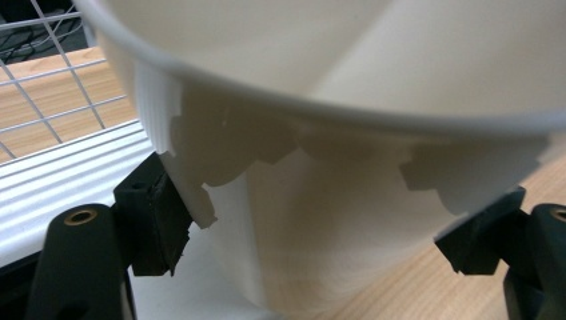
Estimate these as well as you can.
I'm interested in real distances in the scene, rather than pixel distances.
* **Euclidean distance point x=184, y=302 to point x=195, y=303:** 0.5 centimeters.
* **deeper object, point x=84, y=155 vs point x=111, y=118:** Point x=111, y=118.
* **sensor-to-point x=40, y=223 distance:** 14.9 centimeters.
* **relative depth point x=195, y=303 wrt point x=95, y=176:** -4.2 centimeters.
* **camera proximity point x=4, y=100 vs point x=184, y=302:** Point x=184, y=302.
